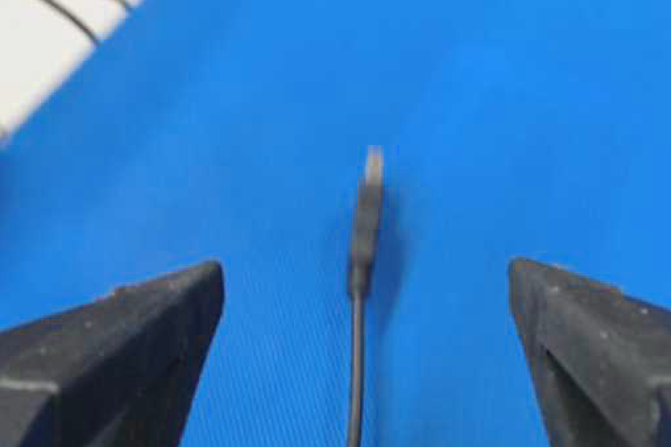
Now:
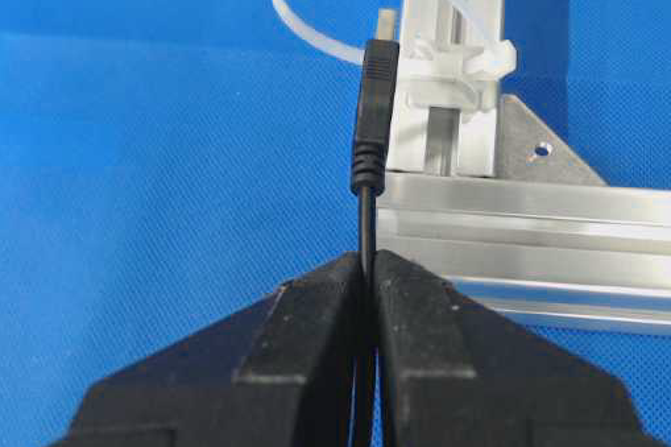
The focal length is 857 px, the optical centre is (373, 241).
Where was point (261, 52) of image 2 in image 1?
out of view
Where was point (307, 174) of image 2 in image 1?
out of view
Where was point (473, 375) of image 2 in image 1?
on the gripper
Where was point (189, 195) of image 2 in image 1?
out of view
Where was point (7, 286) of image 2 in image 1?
out of view
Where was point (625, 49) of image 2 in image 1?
out of view
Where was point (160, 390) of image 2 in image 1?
on the gripper
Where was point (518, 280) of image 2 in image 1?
out of view
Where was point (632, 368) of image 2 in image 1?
out of view
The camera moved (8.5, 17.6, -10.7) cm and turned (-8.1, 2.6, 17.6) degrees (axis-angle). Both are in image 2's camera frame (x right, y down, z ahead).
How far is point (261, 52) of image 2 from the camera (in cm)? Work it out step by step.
In image 1: out of view, so can't triangulate
Depth ≈ 27.7 cm
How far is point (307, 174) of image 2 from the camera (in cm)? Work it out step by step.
In image 1: out of view, so can't triangulate
Depth ≈ 25.6 cm
